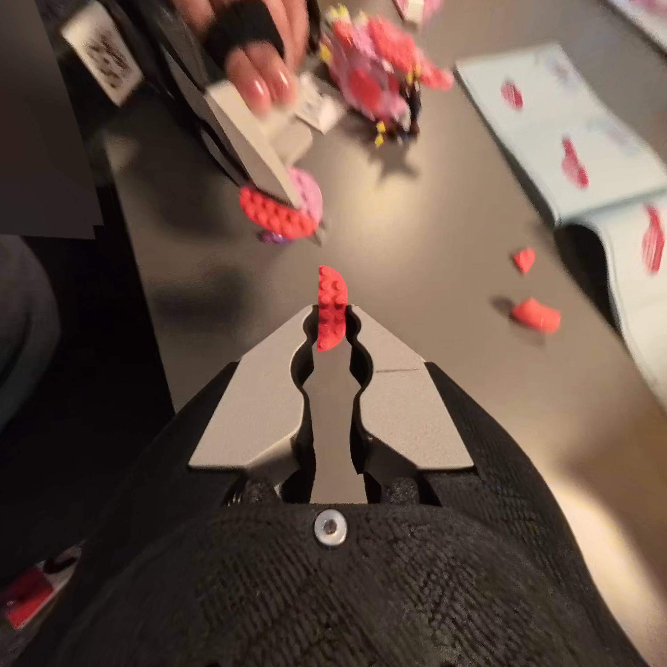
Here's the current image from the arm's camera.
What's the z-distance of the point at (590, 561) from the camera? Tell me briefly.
Somewhere near 175 mm.
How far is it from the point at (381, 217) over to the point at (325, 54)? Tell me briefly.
approx 166 mm
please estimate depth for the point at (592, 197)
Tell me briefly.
243 mm from the camera.
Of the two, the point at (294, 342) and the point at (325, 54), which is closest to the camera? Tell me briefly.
That's the point at (294, 342).
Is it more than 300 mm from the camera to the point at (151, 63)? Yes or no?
No
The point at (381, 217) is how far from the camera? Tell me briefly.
236 mm.
